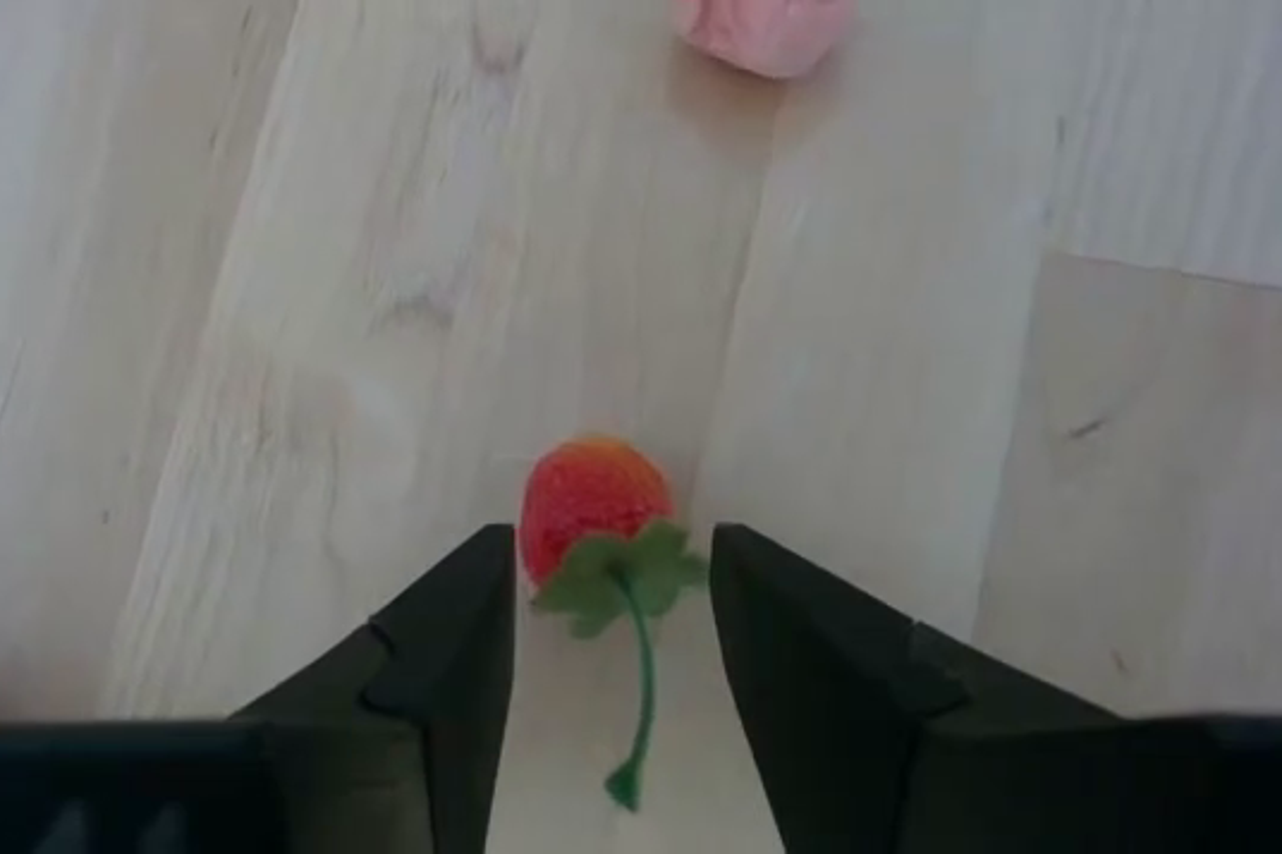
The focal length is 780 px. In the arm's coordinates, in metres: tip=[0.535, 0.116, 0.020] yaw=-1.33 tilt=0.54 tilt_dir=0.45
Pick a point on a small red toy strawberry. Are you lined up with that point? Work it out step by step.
Small red toy strawberry: pixel (608, 563)
Spot straight below the gripper: (620, 565)
Offset right in the image: about -0.002 m
Offset up in the image: about 0.000 m
Image right, in the arm's axes = (cos(yaw), sin(yaw)) = (cos(-1.33), sin(-1.33)) = (0.238, -0.971)
Image up, in the arm's axes = (-sin(yaw), cos(yaw)) = (0.971, 0.238)
Move = offset right * image right + offset up * image up = -0.002 * (0.238, -0.971) + 0.000 * (0.971, 0.238) = (0.000, 0.002) m
New position = tip + move = (0.535, 0.116) + (0.000, 0.002) = (0.535, 0.118) m
Distance to move = sqrt(0.000^2 + 0.002^2) = 0.002 m
Lined up (within 0.02 m)? 0.002 < 0.02, so yes
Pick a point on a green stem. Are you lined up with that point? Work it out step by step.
Green stem: pixel (625, 778)
Spot straight below the gripper: (620, 565)
Offset right in the image: about -0.001 m
Offset up in the image: about -0.034 m
Image right, in the arm's axes = (cos(yaw), sin(yaw)) = (cos(-1.33), sin(-1.33)) = (0.238, -0.971)
Image up, in the arm's axes = (-sin(yaw), cos(yaw)) = (0.971, 0.238)
Move = offset right * image right + offset up * image up = -0.001 * (0.238, -0.971) + (-0.034) * (0.971, 0.238) = (-0.033, -0.007) m
New position = tip + move = (0.535, 0.116) + (-0.033, -0.007) = (0.502, 0.109) m
Distance to move = sqrt((-0.033)^2 + (-0.007)^2) = 0.034 m
Lined up (within 0.02 m)? 0.034 >= 0.02, so no
